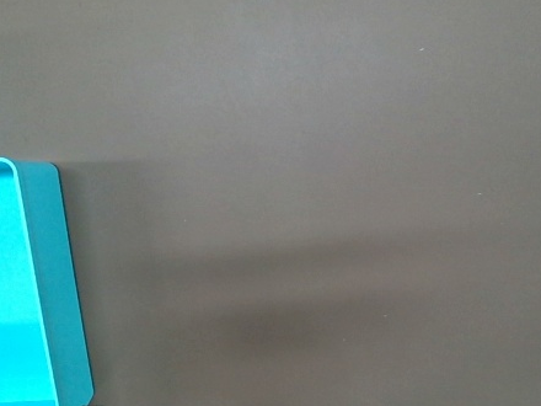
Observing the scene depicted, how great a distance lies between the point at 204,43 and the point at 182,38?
25mm

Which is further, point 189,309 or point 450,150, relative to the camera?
point 189,309

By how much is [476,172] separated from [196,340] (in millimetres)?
390

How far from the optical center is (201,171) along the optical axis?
556mm

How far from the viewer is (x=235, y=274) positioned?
57.2cm

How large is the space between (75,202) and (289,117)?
0.887 ft

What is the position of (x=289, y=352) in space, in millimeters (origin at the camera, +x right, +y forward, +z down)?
(24, 584, 187)

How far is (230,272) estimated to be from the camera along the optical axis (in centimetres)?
57.2

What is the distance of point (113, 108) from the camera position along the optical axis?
1.805 feet

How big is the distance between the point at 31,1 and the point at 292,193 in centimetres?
35.5

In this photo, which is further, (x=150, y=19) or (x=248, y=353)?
(x=248, y=353)

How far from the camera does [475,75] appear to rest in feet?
1.734

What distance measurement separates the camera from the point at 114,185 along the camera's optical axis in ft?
1.845

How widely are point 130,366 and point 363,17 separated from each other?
49.8cm

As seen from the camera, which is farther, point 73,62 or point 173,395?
point 173,395

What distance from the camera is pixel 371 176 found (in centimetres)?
54.9

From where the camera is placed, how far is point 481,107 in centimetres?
53.3

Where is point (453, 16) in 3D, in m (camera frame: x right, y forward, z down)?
(0.196, 0.521, -0.200)

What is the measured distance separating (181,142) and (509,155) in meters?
0.374

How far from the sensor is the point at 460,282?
1.846 feet

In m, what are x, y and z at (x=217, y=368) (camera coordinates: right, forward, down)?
(-0.068, 0.592, 0.210)
